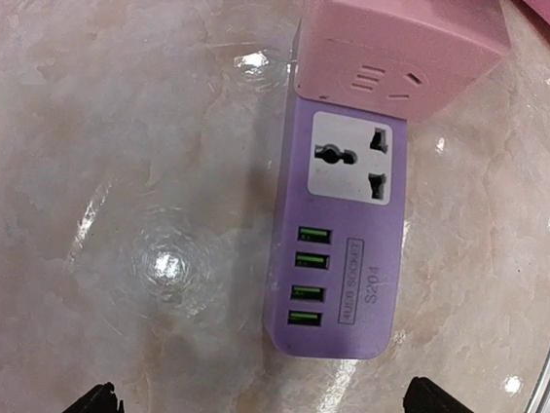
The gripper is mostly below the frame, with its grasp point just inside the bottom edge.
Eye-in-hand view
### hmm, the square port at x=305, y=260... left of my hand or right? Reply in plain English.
The lateral correction needed for the square port at x=305, y=260 is to the right.

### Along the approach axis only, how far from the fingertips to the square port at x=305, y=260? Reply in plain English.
Ignoring sideways offset, the square port at x=305, y=260 is ahead of the fingertips along the approach axis by 5 cm.

